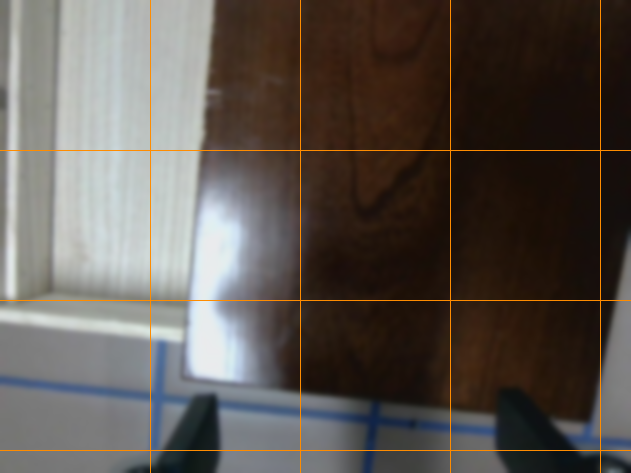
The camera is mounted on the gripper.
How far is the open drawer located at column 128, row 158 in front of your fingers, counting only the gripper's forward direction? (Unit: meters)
0.250 m.
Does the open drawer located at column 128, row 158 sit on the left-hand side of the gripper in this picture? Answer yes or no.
Yes.
